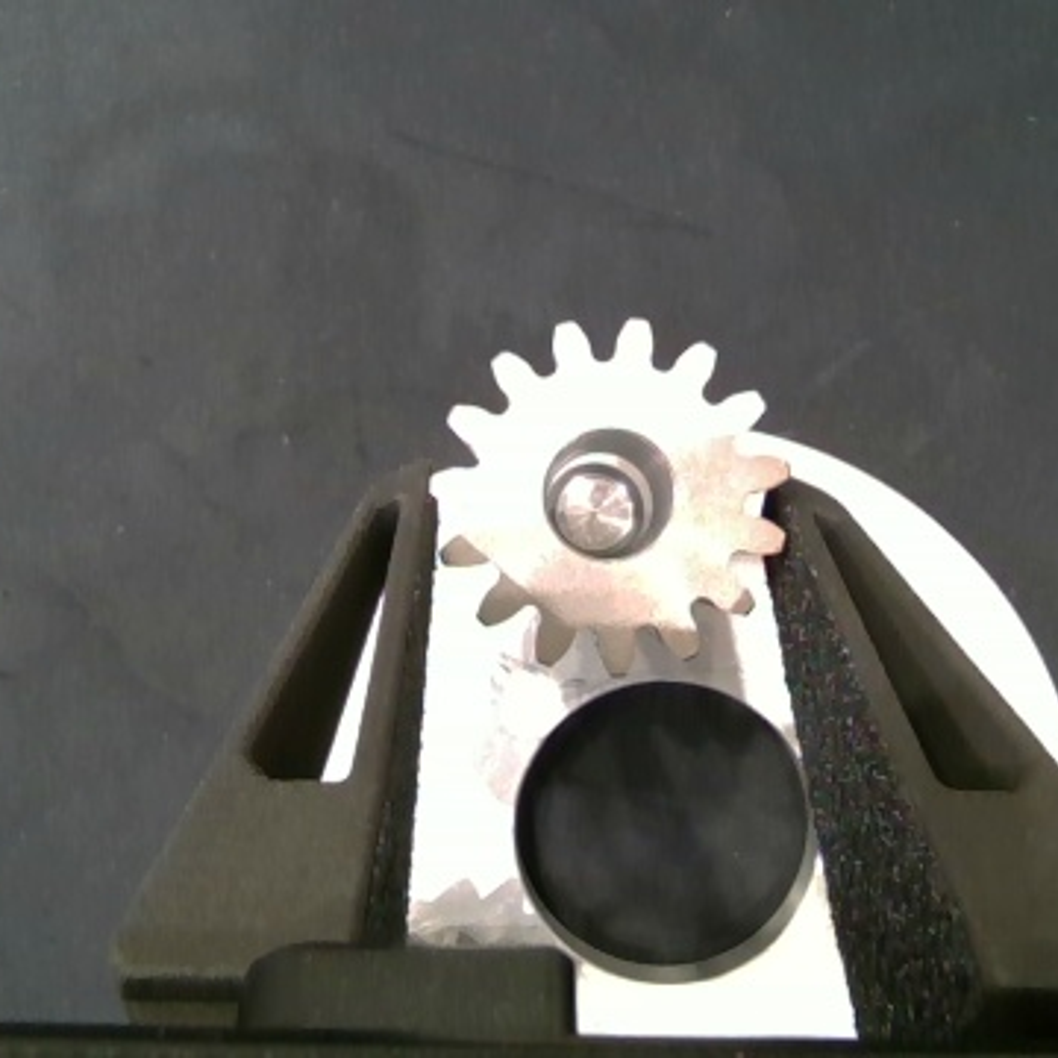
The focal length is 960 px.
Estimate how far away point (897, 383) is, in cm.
16.8
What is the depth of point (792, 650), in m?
0.11
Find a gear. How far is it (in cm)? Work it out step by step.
Location: (601, 509)
Opposite edges: (436, 496), (756, 496)
Size in the image = 756 - 436 = 320 px
True size ≈ 3.7 cm
Depth = focal length · true size / size in the image = 960 · 3.7 / 320 = 11.1 cm
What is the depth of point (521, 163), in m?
0.17
